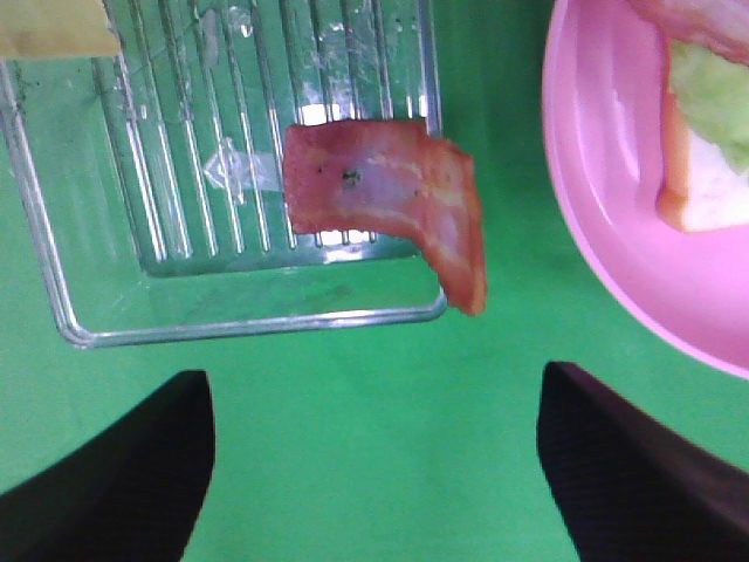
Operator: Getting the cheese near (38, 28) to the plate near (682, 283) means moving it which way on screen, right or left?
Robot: right
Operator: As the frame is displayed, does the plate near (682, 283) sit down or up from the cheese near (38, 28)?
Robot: down
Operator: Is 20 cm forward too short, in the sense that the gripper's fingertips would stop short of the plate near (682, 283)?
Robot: no
